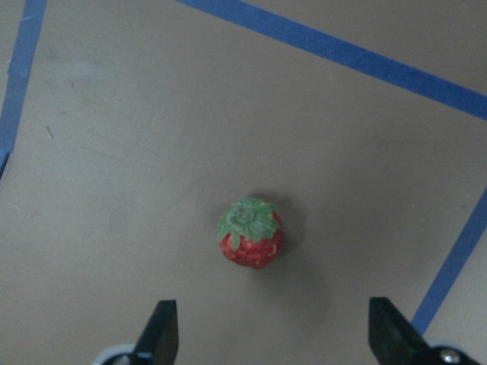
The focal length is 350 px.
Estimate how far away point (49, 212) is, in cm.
18.7
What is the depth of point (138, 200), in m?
0.183
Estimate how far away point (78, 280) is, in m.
0.194
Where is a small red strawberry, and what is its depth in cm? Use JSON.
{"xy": [251, 236], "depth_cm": 15.5}
